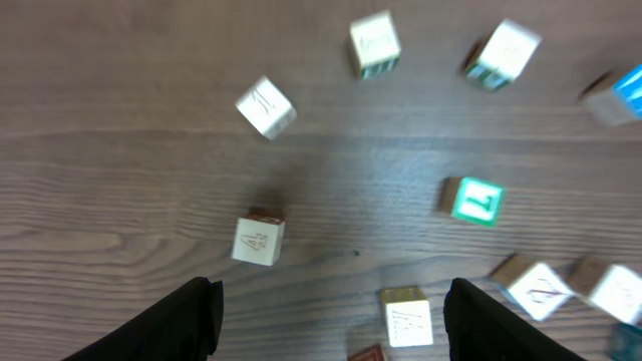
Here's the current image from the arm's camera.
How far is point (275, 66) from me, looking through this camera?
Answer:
26.7 centimetres
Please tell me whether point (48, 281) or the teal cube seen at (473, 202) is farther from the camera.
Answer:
Point (48, 281)
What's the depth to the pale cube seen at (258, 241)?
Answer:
23.3 centimetres
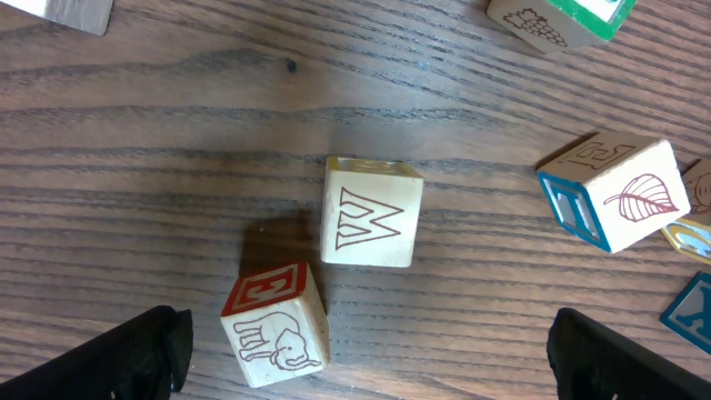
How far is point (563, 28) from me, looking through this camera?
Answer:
11.0 centimetres
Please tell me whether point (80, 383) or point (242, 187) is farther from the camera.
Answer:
Point (242, 187)
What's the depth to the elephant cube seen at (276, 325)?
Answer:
12.0 centimetres
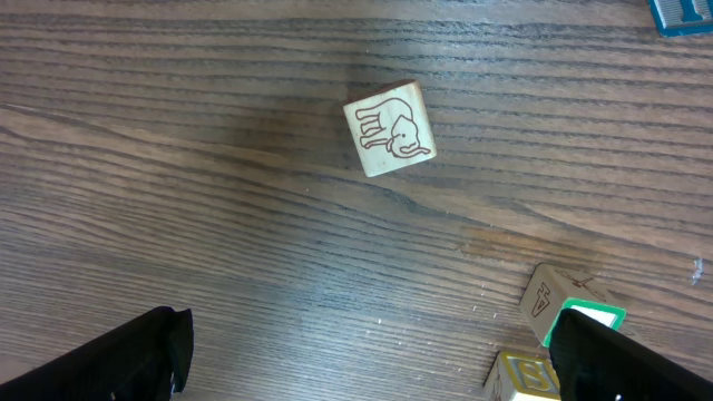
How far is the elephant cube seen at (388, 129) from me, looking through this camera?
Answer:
13.9 centimetres
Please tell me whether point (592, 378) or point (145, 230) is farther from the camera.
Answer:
Point (145, 230)
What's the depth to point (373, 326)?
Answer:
20.8 centimetres
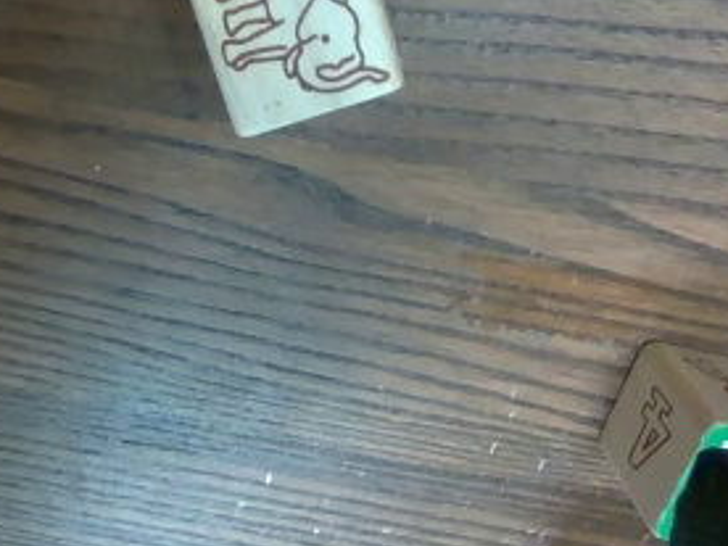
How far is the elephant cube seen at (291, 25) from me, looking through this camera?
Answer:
13.6 centimetres
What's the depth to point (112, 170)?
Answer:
17.3 centimetres
